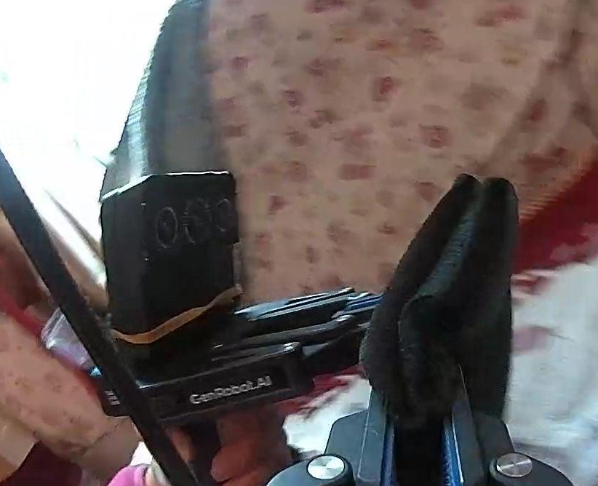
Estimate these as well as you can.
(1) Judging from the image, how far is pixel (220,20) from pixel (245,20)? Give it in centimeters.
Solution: About 5.8 cm.
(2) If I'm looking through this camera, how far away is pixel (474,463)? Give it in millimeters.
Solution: About 73 mm.
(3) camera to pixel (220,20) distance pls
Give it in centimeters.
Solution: About 62.7 cm.
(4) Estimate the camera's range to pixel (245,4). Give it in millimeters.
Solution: About 586 mm.
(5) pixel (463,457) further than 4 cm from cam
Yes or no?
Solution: Yes.
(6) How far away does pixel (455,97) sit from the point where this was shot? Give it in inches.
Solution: About 17.2 in.
